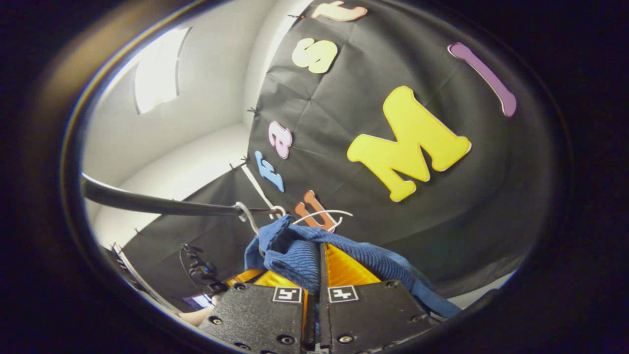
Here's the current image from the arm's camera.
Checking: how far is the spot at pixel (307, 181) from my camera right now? 30.7 inches.
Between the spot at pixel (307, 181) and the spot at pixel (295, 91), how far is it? 19.8 inches.
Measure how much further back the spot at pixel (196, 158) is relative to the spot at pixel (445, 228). 47.6 inches.
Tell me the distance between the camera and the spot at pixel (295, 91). 24.8 inches.
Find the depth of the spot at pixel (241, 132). 81.5 inches.
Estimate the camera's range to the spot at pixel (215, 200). 42.3 inches.
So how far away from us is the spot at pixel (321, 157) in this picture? 26.1 inches.
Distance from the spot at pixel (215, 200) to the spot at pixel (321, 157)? 37.9 inches.
